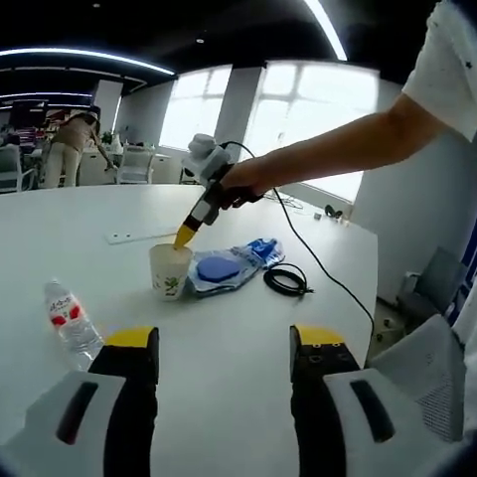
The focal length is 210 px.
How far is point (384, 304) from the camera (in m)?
1.846
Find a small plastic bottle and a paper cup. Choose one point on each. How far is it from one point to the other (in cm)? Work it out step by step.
Small plastic bottle: pixel (80, 338), depth ≈ 16.8 cm
Paper cup: pixel (169, 262), depth ≈ 30.7 cm
Gap in the image plane ≈ 10.2 cm
Depth gap = 30.7 − 16.8 = 13.9 cm
Distance = √(gap in the image plane² + depth gap²) = √(10.2² + 13.9²) = 17.2 cm
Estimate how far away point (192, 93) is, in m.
3.537
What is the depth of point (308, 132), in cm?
228.8
